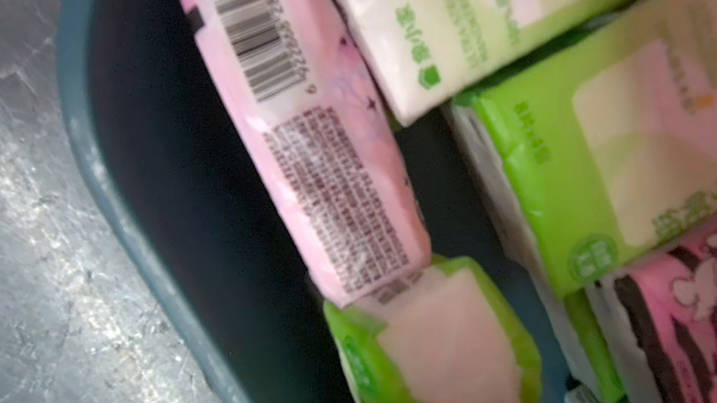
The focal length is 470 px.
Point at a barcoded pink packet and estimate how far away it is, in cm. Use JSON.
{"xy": [276, 45], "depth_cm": 9.4}
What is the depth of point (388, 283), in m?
0.102
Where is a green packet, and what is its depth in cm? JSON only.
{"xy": [621, 134], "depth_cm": 10.5}
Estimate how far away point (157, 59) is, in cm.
9.5
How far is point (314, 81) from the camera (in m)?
0.096
